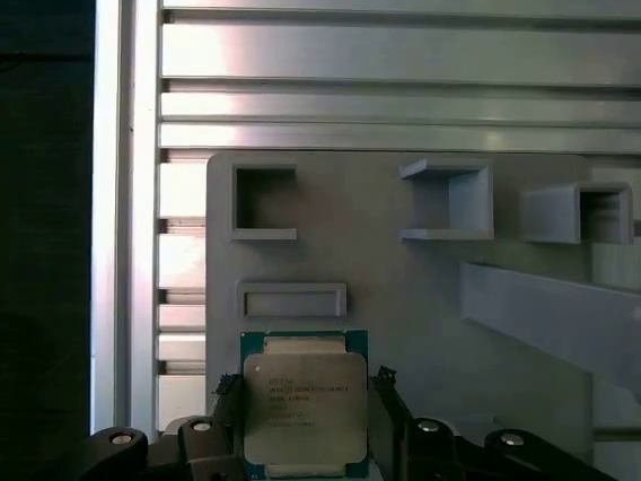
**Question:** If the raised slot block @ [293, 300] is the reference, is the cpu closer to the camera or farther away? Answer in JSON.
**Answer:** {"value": "closer"}

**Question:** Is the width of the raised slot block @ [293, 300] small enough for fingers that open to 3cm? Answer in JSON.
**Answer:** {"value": true}

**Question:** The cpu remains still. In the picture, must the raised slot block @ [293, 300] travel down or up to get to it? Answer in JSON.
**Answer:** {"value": "down"}

